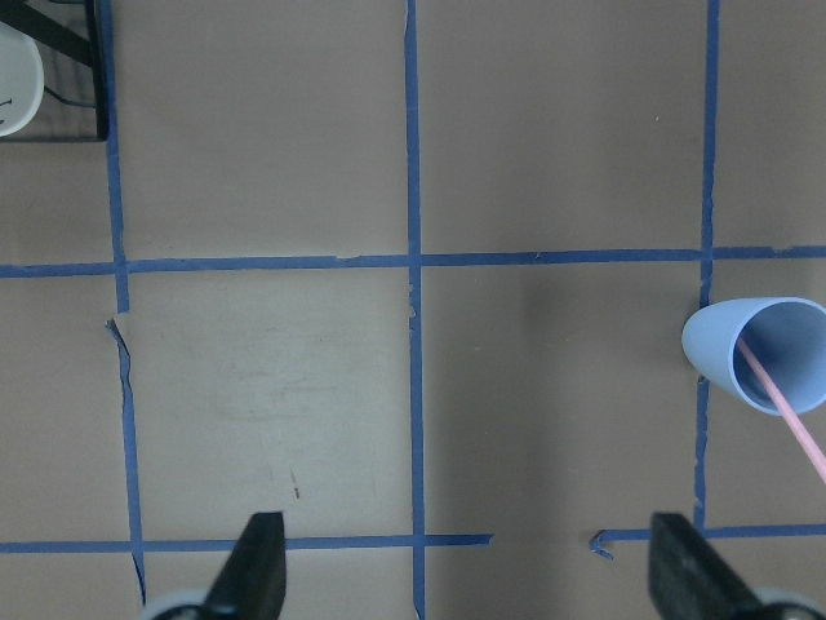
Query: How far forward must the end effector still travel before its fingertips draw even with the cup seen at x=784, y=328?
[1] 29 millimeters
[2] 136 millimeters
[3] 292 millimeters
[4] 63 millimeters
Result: 3
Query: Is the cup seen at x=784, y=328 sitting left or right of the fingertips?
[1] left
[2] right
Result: 2
